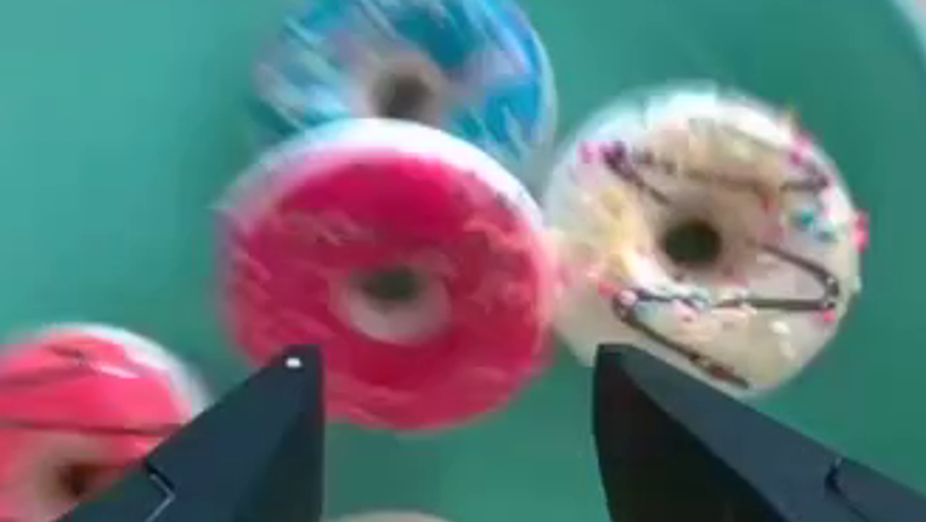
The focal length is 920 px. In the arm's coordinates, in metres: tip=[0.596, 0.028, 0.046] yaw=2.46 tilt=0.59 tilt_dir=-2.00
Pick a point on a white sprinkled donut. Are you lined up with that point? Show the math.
White sprinkled donut: at (707, 218)
Spot straight below the gripper: (490, 405)
Offset right in the picture ≈ 0.031 m
Offset up in the picture ≈ 0.027 m
Picture right, in the arm's axes = (cos(yaw), sin(yaw)) = (cos(2.46), sin(2.46)) = (-0.777, 0.630)
Picture up, in the arm's axes = (-sin(yaw), cos(yaw)) = (-0.630, -0.777)
Move = offset right * picture right + offset up * picture up = 0.031 * (-0.777, 0.630) + 0.027 * (-0.630, -0.777) = (-0.041, -0.001) m
Goal = tip + move = (0.596, 0.028) + (-0.041, -0.001) = (0.555, 0.027) m
Length of the move = sqrt((-0.041)^2 + (-0.001)^2) = 0.041 m
Lined up (within 0.02 m)? 0.041 >= 0.02, so no
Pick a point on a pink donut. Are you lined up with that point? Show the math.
Pink donut: at (385, 238)
Spot straight below the gripper: (490, 405)
Offset right in the picture ≈ -0.013 m
Offset up in the picture ≈ 0.021 m
Picture right, in the arm's axes = (cos(yaw), sin(yaw)) = (cos(2.46), sin(2.46)) = (-0.777, 0.630)
Picture up, in the arm's axes = (-sin(yaw), cos(yaw)) = (-0.630, -0.777)
Move = offset right * picture right + offset up * picture up = -0.013 * (-0.777, 0.630) + 0.021 * (-0.630, -0.777) = (-0.003, -0.025) m
Goal = tip + move = (0.596, 0.028) + (-0.003, -0.025) = (0.593, 0.003) m
Length of the move = sqrt((-0.003)^2 + (-0.025)^2) = 0.025 m
Lined up (within 0.02 m)? 0.025 >= 0.02, so no
